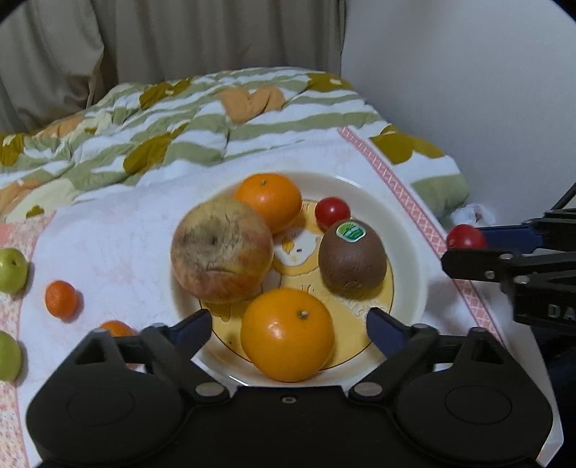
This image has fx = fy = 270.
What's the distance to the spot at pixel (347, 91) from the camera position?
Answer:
Roughly 84.9 centimeters
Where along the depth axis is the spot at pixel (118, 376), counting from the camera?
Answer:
Roughly 5.8 centimeters
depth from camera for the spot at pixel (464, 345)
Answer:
Roughly 7.7 centimeters
